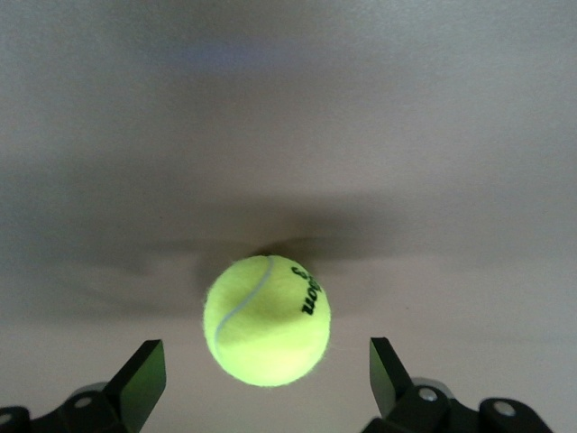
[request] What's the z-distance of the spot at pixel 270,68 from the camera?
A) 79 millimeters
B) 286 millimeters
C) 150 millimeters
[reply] C
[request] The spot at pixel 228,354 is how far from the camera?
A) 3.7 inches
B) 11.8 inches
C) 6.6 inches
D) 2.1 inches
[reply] C
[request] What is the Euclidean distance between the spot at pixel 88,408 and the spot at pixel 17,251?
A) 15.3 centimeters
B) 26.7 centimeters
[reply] A
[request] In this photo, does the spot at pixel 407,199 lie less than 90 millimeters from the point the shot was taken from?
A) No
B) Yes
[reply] A
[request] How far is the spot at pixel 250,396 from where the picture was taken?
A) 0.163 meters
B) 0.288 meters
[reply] B
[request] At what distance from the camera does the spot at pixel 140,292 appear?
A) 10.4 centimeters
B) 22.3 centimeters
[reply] B
